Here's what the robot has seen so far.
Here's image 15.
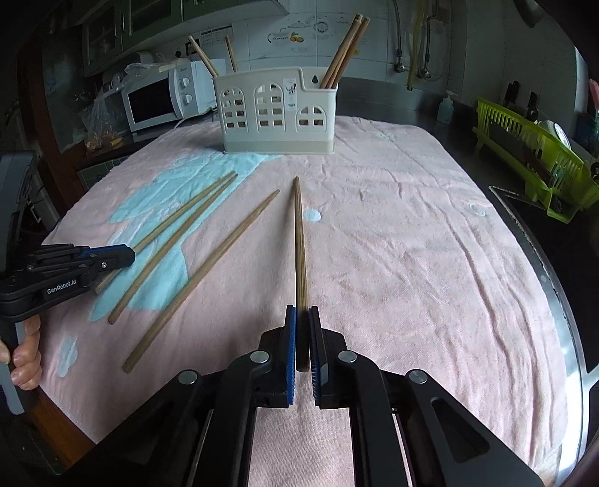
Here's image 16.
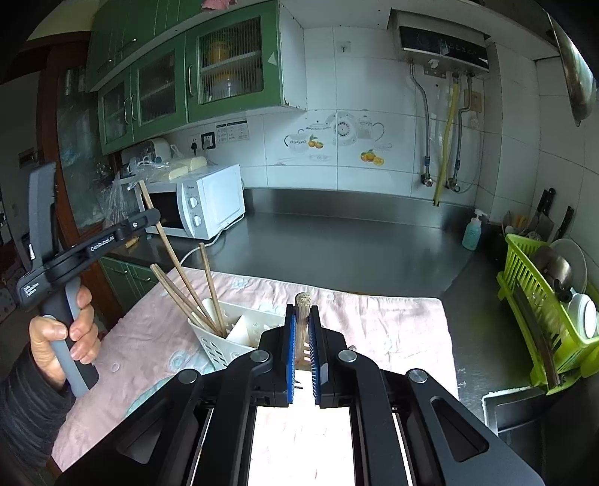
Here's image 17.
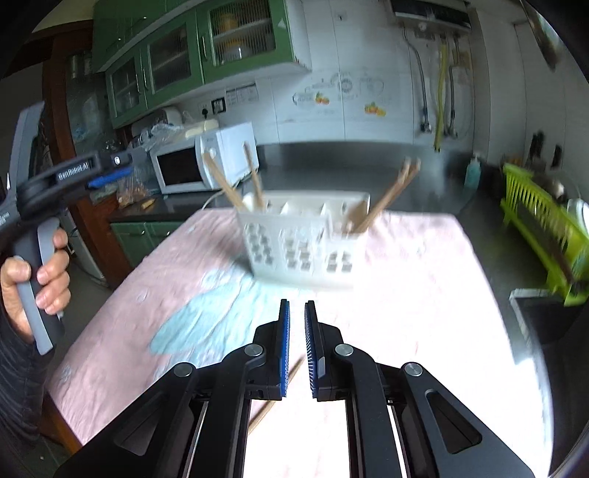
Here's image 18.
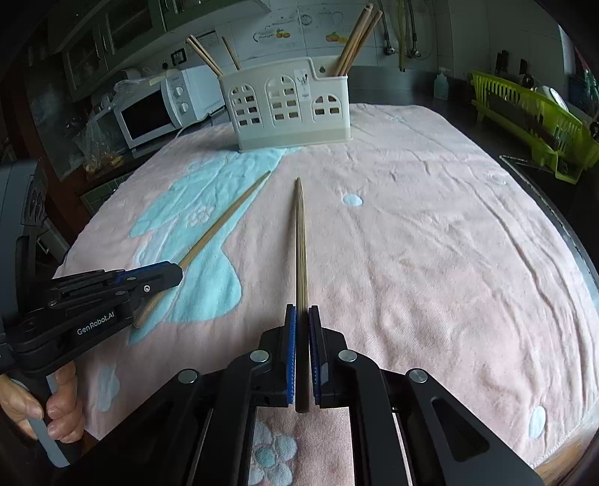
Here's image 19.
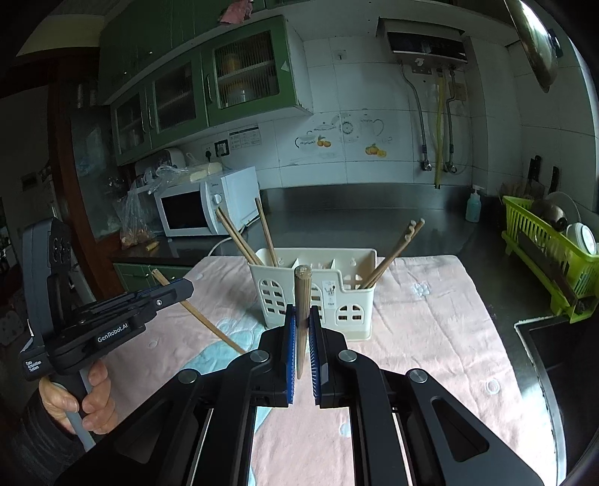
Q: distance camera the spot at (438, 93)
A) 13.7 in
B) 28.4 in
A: B
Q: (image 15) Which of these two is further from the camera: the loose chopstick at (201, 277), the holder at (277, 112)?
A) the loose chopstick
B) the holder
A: B
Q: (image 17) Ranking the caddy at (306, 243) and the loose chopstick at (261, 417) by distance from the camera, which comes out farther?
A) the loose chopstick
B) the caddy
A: B
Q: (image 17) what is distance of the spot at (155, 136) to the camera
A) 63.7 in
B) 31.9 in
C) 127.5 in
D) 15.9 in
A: B
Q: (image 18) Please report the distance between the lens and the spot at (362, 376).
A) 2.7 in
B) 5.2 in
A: A
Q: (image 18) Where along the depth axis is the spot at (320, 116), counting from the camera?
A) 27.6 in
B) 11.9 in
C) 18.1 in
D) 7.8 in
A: B
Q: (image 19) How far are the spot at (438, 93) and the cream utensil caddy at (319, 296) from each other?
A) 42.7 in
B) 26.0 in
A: A
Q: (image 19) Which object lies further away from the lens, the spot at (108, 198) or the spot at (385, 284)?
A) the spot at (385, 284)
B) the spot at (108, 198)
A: B
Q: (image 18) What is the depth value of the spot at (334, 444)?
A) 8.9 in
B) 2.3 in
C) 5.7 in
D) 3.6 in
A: D
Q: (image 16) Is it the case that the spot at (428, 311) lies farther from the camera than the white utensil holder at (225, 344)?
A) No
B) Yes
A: B
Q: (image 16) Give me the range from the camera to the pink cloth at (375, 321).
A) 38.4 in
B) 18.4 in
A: B
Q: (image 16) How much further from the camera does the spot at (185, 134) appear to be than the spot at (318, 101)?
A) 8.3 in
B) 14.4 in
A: A
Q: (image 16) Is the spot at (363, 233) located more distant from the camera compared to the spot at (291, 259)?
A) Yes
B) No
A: A
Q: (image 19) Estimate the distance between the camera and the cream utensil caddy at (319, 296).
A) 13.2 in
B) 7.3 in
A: A
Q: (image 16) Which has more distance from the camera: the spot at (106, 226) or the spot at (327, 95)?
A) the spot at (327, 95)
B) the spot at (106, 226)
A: B
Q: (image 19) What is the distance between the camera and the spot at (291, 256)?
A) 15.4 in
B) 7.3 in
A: A
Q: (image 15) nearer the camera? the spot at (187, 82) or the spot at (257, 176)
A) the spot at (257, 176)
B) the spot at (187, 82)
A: A
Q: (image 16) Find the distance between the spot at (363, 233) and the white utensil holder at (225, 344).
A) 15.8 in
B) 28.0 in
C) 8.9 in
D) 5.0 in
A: B
